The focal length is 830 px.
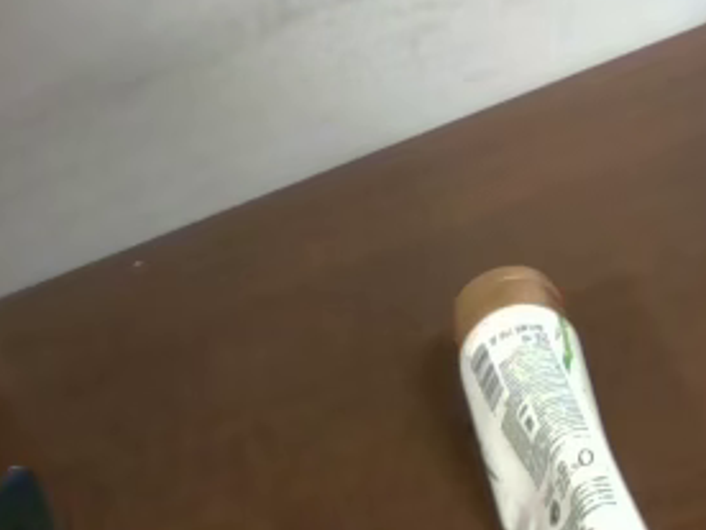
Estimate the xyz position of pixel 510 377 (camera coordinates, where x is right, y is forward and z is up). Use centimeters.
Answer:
(5.7, 29.8, -4.0)

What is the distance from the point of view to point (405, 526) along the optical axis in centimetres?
32.9

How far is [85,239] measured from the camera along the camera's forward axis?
0.726 m

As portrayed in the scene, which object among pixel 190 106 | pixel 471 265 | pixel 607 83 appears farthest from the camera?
pixel 190 106

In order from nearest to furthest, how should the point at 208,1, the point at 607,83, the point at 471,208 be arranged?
the point at 471,208, the point at 607,83, the point at 208,1

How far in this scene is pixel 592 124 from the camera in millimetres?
518

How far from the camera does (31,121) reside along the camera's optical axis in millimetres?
669

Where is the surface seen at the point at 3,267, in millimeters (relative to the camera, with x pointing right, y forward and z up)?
(-293, 753, -1)

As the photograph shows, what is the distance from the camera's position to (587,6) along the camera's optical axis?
0.562m

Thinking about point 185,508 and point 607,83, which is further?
point 607,83

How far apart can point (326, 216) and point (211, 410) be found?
0.181m

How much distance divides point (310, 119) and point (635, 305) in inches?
13.47

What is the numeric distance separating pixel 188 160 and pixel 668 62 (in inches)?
14.61

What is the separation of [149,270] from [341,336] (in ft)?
0.848

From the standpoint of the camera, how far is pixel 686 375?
31.6 centimetres

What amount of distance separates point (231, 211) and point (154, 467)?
28.3cm

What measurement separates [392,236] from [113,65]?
262 millimetres

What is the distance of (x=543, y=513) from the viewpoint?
0.260 m

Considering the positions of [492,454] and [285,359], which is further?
[285,359]

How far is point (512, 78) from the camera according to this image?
0.599 m

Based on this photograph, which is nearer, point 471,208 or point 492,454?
point 492,454

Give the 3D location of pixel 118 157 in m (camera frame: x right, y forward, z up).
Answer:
(-0.180, 0.677, 0.085)

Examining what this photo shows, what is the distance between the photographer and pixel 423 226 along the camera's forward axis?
0.514 meters
